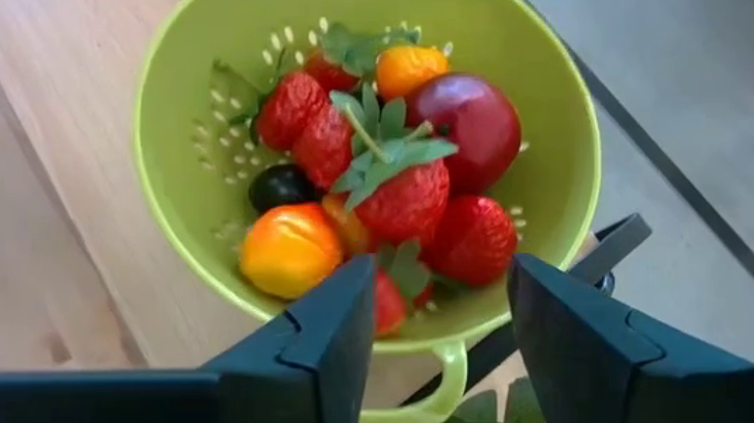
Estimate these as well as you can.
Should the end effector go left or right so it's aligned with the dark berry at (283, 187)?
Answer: left
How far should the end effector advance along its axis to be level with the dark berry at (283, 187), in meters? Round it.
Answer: 0.06 metres
